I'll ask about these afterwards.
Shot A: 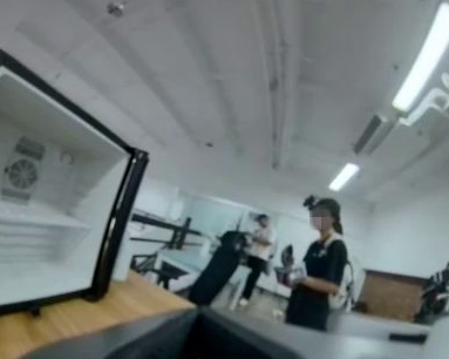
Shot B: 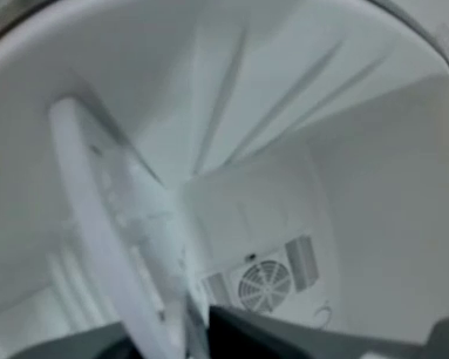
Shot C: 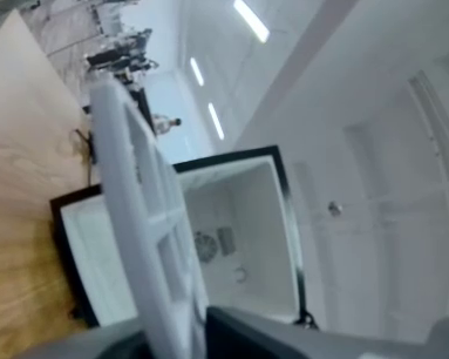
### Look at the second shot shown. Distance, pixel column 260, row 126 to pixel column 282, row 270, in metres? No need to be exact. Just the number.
0.2

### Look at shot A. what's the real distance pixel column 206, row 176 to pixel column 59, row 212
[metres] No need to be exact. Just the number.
4.3

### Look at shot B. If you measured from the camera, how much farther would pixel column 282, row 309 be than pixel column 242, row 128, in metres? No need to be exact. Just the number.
0.1

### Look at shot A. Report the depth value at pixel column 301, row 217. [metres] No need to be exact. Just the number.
3.9

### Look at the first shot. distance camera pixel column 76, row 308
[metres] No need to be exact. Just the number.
0.3

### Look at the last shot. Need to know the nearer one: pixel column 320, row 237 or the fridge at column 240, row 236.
fridge at column 240, row 236

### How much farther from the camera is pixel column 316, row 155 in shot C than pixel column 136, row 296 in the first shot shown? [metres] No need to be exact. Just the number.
1.7

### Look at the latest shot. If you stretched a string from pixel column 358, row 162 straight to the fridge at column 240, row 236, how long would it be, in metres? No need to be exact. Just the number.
1.9

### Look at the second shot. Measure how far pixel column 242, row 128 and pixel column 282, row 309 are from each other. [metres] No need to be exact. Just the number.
0.3

